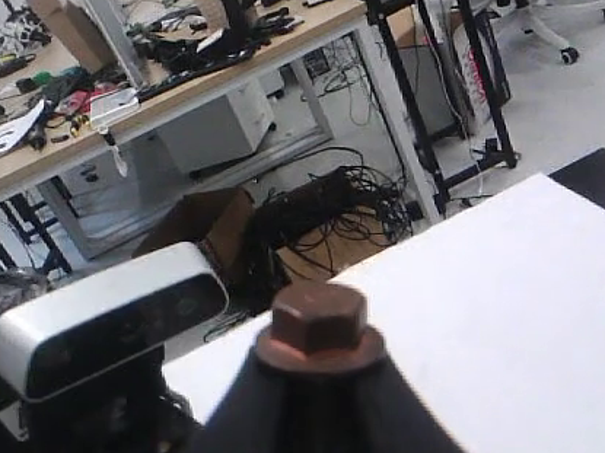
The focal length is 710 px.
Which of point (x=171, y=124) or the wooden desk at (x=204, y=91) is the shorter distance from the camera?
the wooden desk at (x=204, y=91)
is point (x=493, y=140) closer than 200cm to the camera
no
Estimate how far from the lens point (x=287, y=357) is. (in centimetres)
approximately 10.3cm
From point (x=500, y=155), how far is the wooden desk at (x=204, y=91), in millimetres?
approximately 1025mm
